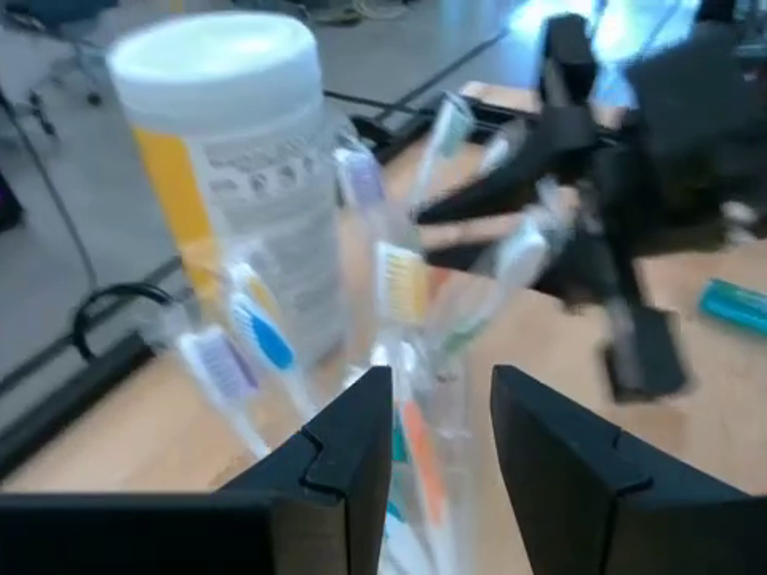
1. How far is the round white container at pixel (218,77) displaced sideways from the gripper fingers? No need to be exact. Use a full sentence.
The TCP must translate sideways to align with the round white container at pixel (218,77), by 9 cm to the left.
2. Determine if the end effector, advanced 7 cm along its pointing direction, would still be short of the round white container at pixel (218,77). (Y/N)
Y
3. Looking at the wrist camera feed, what's the up/down separation between the round white container at pixel (218,77) and the gripper's pointing line? No need to be exact. Use a full sentence.
The gripper's vertical error to the round white container at pixel (218,77), expressed in its own frame, is 7 cm up.
